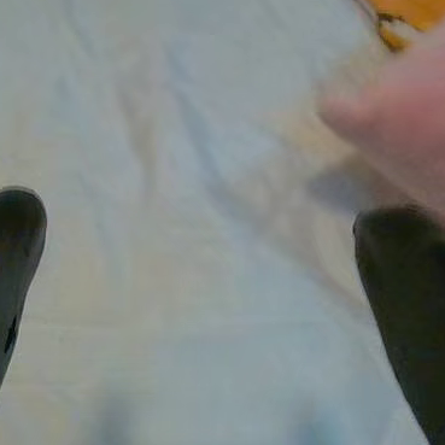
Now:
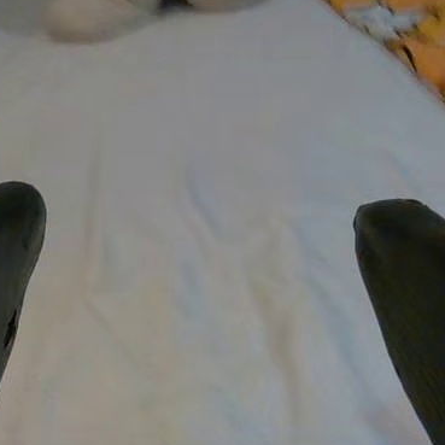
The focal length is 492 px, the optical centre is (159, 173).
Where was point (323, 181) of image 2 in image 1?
[194, 13]
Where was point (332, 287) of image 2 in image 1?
[188, 99]
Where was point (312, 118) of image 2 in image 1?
out of view
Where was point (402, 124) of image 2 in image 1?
out of view
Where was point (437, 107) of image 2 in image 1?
out of view
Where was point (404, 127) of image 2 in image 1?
out of view
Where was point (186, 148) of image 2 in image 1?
out of view
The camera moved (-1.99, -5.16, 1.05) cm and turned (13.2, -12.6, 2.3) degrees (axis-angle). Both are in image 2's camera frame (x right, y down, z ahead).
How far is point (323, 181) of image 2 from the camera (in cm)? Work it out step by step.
Match in image 1: (194, 13)
Lens distortion: small
Without the rotation = (194, 13) rotated by (-13.2, 12.6, -2.3) degrees = (298, 125)
Shift in y = 125 − 181 = -56 px
Pixels from centre = 125 − 173 = -48 px
Depth = (focal length × move down − pixels from centre × move ahead) / shift = (492 × (-5.16) − (-48) × 1.05) / (-56) = (-2538.72 − (-50.4)) / (-56) = -2488.32 / (-56) = 44.4 cm
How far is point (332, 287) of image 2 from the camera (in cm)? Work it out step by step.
Match in image 1: (188, 99)
Lens distortion: small
Without the rotation = (188, 99) rotated by (-13.2, 12.6, -2.3) degrees = (299, 209)
Shift in y = 209 − 287 = -78 px
Pixels from centre = 209 − 173 = 36 px
Depth = (focal length × move down − pixels from centre × move ahead) / shift = (492 × (-5.16) − 36 × 1.05) / (-78) = (-2538.72 − 37.8) / (-78) = -2576.52 / (-78) = 33.0 cm
